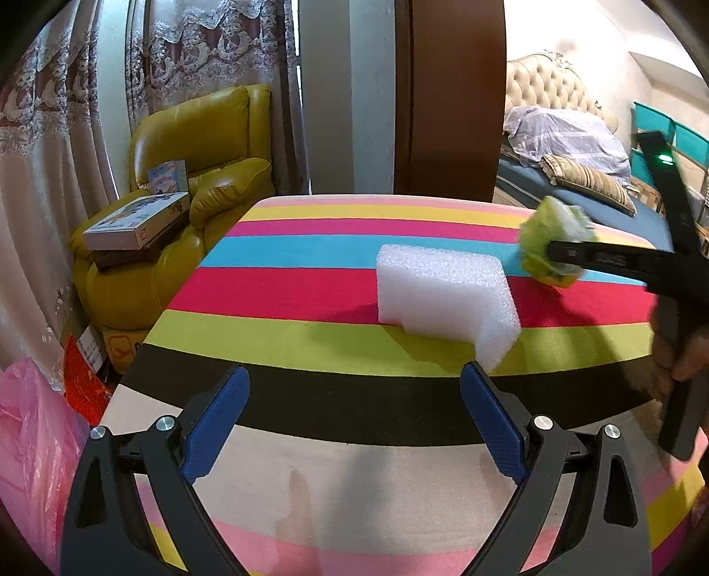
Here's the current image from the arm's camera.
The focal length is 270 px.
Give me the depth of point column 289, row 473. Use a full sentence. The estimated depth of point column 289, row 473 from the camera is 0.118m.
I want to know how far point column 527, row 373 is from the camera. Use a full sentence. The picture puts point column 527, row 373 at a depth of 0.155m.
What depth would a depth sensor at the camera report for point column 264, row 102? Use a full sentence. From where the picture was taken, point column 264, row 102 is about 1.070m away.
How far does point column 448, row 483 lie from the point of view of this shot? Use a full sentence. The picture puts point column 448, row 483 at a depth of 0.109m.
I'd like the distance from the camera to point column 493, row 358. Use a full sentence. Point column 493, row 358 has a depth from the camera of 0.143m.
What's the depth of point column 290, row 442 in this frame? Use a full sentence. Measured from the camera, point column 290, row 442 is 0.132m away.
